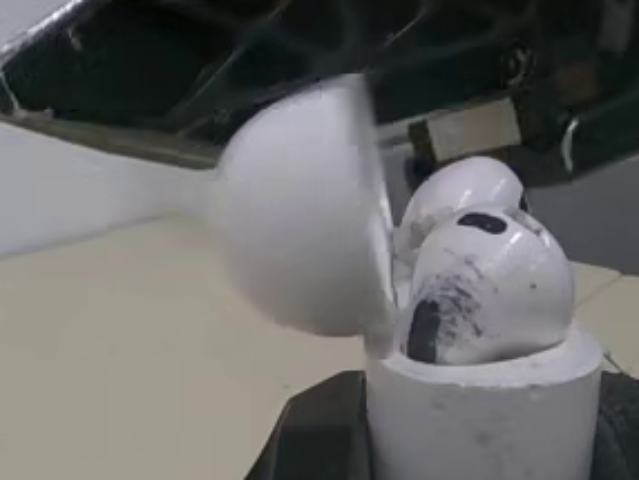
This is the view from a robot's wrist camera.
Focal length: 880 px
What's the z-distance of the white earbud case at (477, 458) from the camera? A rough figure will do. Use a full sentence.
The white earbud case at (477, 458) is at a depth of 7 centimetres.
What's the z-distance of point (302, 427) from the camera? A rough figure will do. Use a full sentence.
Point (302, 427) is at a depth of 8 centimetres.
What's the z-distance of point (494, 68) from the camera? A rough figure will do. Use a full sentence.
Point (494, 68) is at a depth of 14 centimetres.
